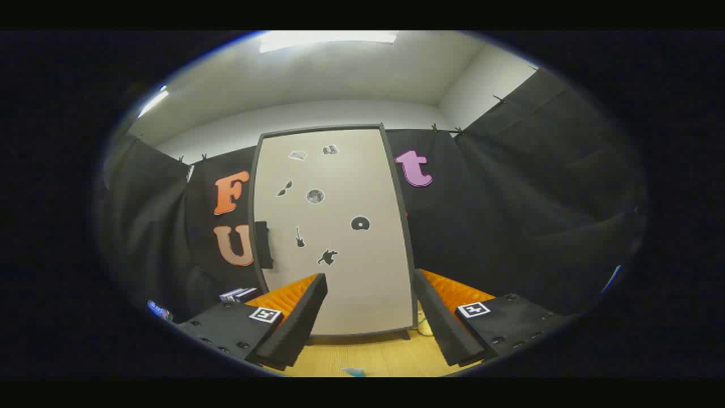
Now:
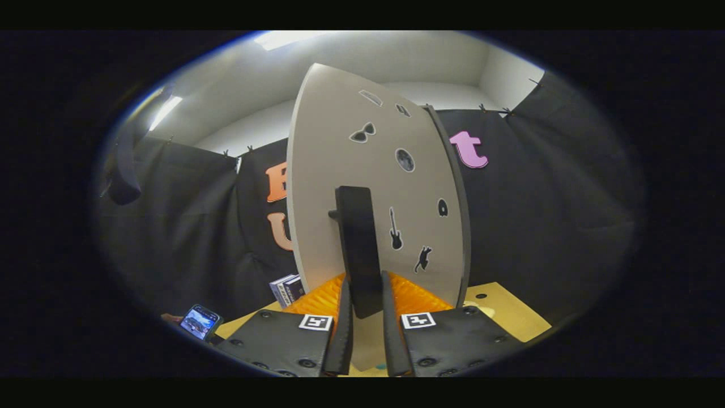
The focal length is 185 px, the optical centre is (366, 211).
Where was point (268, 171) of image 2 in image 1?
[218, 182]
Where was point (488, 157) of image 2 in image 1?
[432, 175]
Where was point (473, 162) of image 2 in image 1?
[417, 181]
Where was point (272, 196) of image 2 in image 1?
[219, 209]
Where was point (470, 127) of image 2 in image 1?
[419, 147]
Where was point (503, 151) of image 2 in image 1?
[448, 169]
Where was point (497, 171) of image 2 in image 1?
[440, 189]
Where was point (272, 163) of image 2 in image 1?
[224, 174]
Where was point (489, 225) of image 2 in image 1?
[432, 239]
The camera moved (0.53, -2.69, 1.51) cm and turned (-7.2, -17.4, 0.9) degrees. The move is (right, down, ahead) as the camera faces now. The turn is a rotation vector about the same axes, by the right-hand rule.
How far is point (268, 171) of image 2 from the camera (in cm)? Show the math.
In image 1: (218, 182)
Lens distortion: too large to triangulate
Estimated depth ≈ 113.9 cm
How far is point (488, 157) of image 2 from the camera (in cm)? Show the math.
In image 1: (432, 175)
Lens distortion: too large to triangulate
Estimated depth ≈ 84.0 cm
